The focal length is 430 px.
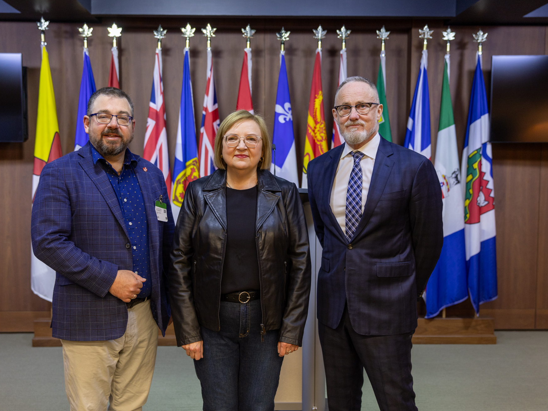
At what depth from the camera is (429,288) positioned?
3.79m

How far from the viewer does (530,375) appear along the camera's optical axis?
125 inches

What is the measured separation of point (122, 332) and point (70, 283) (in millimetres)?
288

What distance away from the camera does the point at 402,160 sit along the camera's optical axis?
1.81 meters

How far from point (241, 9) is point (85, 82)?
1500 millimetres

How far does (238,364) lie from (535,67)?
378cm

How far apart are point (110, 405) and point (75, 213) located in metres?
0.91

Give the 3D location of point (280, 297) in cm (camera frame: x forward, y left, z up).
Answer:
(166, -2, -36)

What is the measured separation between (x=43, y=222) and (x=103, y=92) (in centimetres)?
58

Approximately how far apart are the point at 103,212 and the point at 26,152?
2.81 metres

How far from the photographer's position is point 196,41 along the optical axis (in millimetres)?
3912

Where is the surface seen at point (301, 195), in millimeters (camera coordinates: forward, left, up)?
(2241, -145, 50)

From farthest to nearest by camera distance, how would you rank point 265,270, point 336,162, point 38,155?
point 38,155, point 336,162, point 265,270

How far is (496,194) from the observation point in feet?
13.5

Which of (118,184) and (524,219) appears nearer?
(118,184)

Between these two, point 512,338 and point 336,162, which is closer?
point 336,162

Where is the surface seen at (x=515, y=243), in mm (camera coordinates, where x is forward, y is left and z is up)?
(4126, -2305, -365)

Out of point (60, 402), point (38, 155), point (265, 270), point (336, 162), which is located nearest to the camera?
point (265, 270)

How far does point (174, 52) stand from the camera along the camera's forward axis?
3916 millimetres

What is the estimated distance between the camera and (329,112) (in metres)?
4.04

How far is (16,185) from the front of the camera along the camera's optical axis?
394 cm

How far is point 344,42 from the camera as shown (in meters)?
3.85
